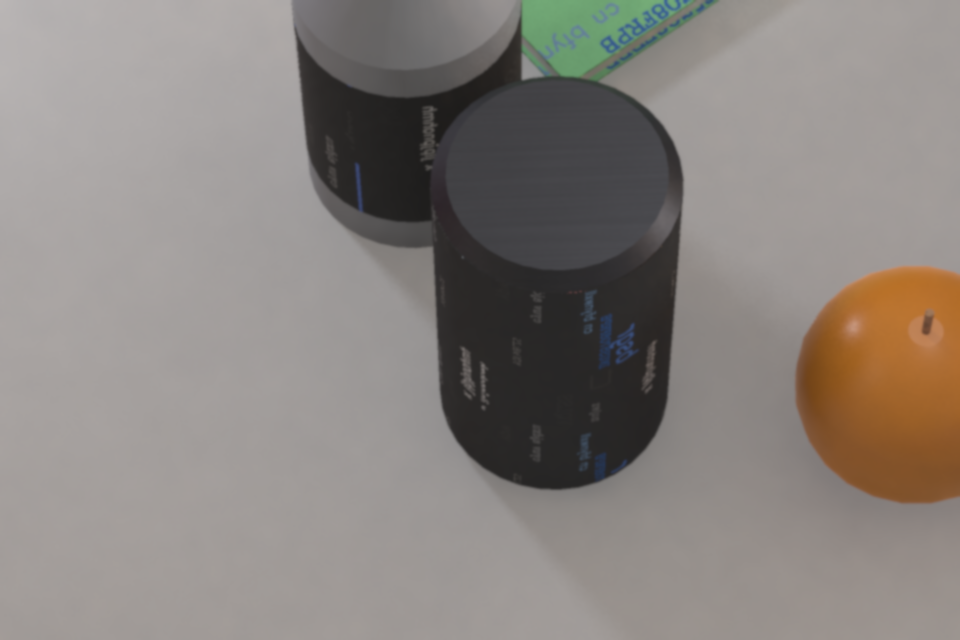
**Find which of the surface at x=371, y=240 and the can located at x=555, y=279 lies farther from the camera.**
The surface at x=371, y=240.

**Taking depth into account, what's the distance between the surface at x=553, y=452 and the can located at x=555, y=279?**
3.6 inches.

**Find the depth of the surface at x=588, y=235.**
34.7 inches.

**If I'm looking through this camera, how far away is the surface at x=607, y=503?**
38.5 inches.

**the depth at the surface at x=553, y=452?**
37.6 inches.

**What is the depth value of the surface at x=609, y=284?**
34.6 inches.

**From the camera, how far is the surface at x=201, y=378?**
39.4 inches.

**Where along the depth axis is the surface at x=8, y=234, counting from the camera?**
40.4 inches.

